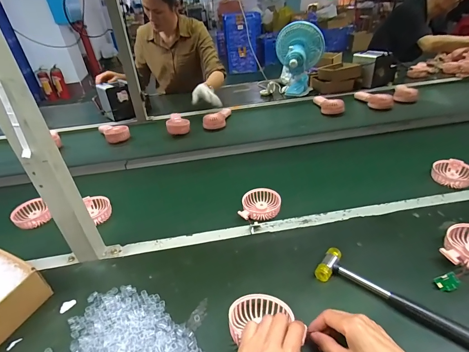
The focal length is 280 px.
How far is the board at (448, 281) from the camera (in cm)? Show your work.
Opposite edges: (436, 287), (458, 278)
Actual size ≈ 3.8 cm
Size in pixels = √((458 - 436)² + (287 - 278)²) = 24 px
Depth = focal length · actual size / size in pixels = 280 · 3.8 / 24 = 44.3 cm
